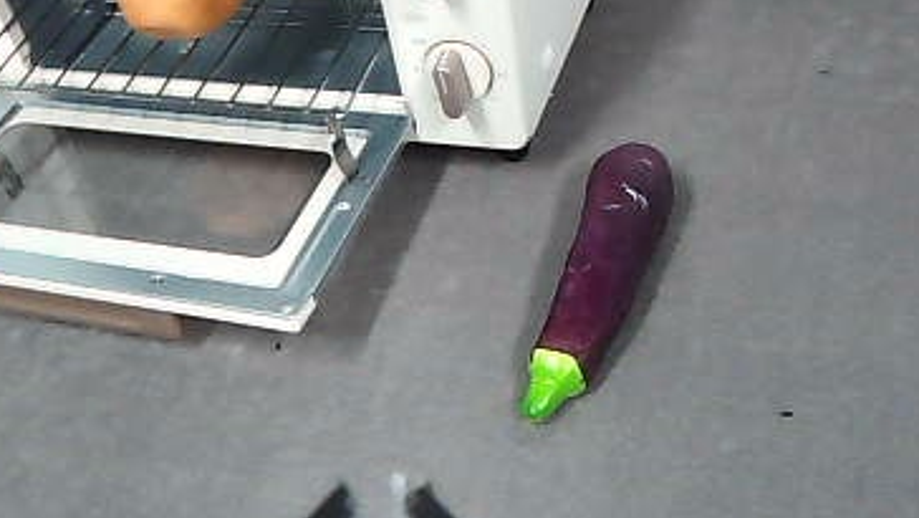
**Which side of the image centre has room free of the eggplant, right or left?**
left

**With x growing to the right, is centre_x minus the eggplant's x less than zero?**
yes

